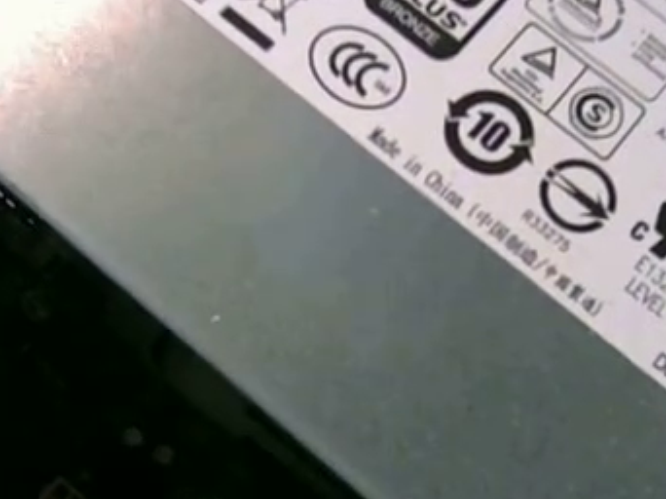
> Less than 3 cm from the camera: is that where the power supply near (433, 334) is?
No
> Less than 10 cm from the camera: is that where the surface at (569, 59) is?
Yes
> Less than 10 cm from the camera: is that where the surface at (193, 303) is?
Yes
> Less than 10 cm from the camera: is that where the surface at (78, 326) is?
No
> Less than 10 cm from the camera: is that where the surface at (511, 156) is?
Yes
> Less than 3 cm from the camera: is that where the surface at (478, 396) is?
No
